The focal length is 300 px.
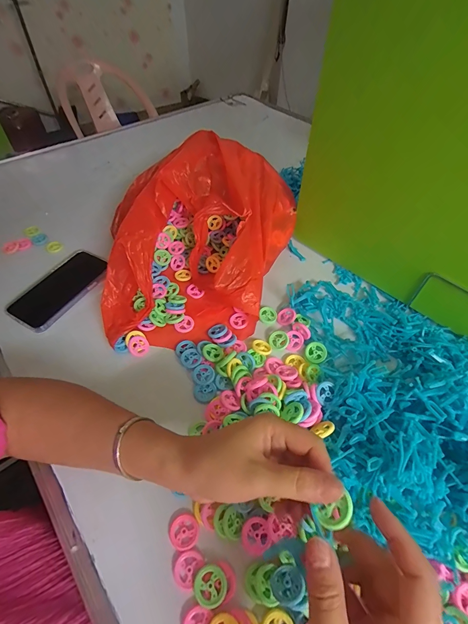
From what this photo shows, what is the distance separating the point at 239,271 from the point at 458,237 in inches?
15.40

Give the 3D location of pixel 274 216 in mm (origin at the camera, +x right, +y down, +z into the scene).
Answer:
(69, -164, 516)

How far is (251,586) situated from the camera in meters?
0.278

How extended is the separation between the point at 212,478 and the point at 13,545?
8.12 inches

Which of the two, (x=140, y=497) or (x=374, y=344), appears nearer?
(x=140, y=497)

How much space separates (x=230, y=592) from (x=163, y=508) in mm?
99

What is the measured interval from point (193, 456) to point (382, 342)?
1.053 ft

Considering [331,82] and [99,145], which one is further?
[99,145]

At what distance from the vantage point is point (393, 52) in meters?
0.386

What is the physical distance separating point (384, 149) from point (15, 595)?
68.3 centimetres

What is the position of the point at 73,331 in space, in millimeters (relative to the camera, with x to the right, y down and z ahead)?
(-251, 31, 468)

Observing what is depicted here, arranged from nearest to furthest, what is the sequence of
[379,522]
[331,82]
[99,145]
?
[379,522], [331,82], [99,145]

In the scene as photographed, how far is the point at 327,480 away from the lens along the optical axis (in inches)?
8.28

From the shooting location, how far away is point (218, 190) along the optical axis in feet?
1.839

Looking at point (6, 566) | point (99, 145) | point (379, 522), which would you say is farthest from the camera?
point (99, 145)

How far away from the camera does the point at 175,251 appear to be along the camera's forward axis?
535 mm

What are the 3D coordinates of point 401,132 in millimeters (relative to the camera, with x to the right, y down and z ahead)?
(254, -272, 455)

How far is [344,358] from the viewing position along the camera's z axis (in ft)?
1.381

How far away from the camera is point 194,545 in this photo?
0.296m

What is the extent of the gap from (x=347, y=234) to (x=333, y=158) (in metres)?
0.144

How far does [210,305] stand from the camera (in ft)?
1.588

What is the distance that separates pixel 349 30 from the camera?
0.361 metres

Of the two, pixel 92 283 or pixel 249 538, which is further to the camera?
pixel 92 283
